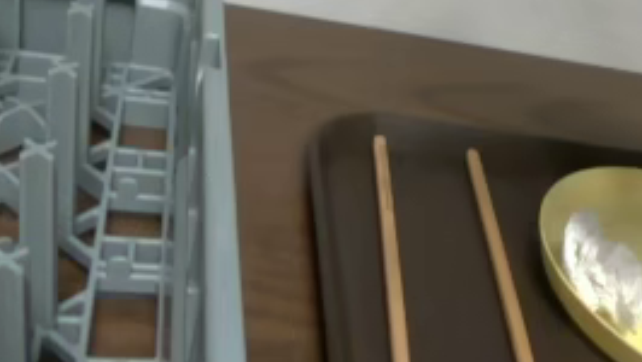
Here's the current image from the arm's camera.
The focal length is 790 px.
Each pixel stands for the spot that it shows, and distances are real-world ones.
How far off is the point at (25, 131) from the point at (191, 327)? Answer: approximately 8.1 inches
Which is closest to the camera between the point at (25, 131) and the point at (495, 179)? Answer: the point at (25, 131)
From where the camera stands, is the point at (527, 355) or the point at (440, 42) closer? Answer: the point at (527, 355)
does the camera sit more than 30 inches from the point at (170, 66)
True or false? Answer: false
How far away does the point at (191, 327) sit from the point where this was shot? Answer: approximately 8.5 inches
